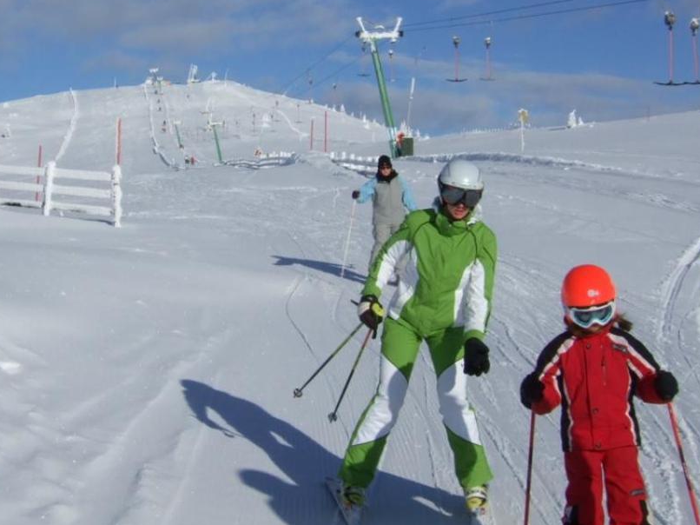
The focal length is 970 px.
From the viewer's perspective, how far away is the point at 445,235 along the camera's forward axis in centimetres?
556

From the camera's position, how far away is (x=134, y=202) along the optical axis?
2979 centimetres

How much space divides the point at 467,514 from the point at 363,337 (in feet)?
18.0

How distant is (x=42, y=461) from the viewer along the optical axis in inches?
227

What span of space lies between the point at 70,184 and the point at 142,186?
33.5ft

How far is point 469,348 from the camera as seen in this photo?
5041 mm

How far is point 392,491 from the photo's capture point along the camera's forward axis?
19.8 feet

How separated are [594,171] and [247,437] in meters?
26.8

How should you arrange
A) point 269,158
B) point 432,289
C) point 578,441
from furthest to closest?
1. point 269,158
2. point 432,289
3. point 578,441

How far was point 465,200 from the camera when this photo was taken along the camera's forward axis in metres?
5.46

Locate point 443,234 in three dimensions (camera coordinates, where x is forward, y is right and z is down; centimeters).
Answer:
(557, 51, -16)

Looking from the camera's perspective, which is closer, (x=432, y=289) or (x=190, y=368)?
(x=432, y=289)

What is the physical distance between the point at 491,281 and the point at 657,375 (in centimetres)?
133

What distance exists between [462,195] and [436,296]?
1.94 feet

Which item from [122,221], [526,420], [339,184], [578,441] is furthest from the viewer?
[339,184]

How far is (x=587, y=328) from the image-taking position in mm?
4583

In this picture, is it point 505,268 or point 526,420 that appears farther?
point 505,268

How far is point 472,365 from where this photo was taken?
16.4ft

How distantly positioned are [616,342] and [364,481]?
5.39 ft

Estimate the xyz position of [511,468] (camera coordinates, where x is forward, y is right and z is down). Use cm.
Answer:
(650, 100, 130)

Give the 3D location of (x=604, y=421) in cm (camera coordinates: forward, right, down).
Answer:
(453, 110, 69)

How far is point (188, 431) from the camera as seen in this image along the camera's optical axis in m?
6.87

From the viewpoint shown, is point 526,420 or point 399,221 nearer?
point 526,420
